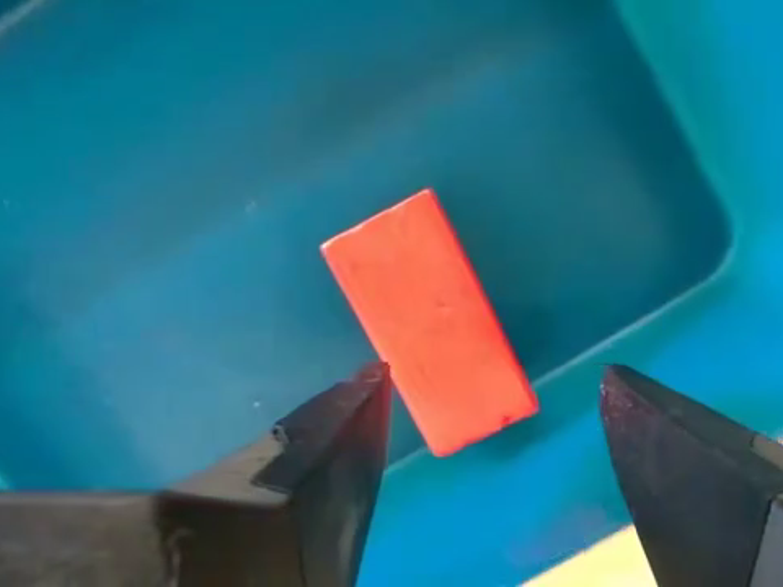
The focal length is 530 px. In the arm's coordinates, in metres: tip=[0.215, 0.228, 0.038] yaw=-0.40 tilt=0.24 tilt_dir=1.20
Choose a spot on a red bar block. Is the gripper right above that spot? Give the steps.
Red bar block: pixel (428, 323)
Spot straight below the gripper: (500, 369)
Offset right in the picture ~ -0.018 m
Offset up in the picture ~ 0.011 m
Picture right, in the arm's axes = (cos(yaw), sin(yaw)) = (cos(-0.40), sin(-0.40)) = (0.921, -0.389)
Picture up, in the arm's axes = (-sin(yaw), cos(yaw)) = (0.389, 0.921)
Move = offset right * picture right + offset up * picture up = -0.018 * (0.921, -0.389) + 0.011 * (0.389, 0.921) = (-0.012, 0.017) m
New position = tip + move = (0.215, 0.228) + (-0.012, 0.017) = (0.203, 0.245) m
Distance to move = sqrt((-0.012)**2 + 0.017**2) = 0.021 m
Lined up (within 0.02 m)? 0.021 >= 0.02, so no
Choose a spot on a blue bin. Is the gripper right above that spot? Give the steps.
Blue bin: pixel (126, 245)
Spot straight below the gripper: (500, 369)
Offset right in the picture ~ -0.108 m
Offset up in the picture ~ 0.030 m
Picture right, in the arm's axes = (cos(yaw), sin(yaw)) = (cos(-0.40), sin(-0.40)) = (0.921, -0.389)
Picture up, in the arm's axes = (-sin(yaw), cos(yaw)) = (0.389, 0.921)
Move = offset right * picture right + offset up * picture up = -0.108 * (0.921, -0.389) + 0.030 * (0.389, 0.921) = (-0.088, 0.070) m
New position = tip + move = (0.215, 0.228) + (-0.088, 0.070) = (0.127, 0.298) m
Distance to move = sqrt((-0.088)**2 + 0.070**2) = 0.112 m
Lined up (within 0.02 m)? 0.112 >= 0.02, so no
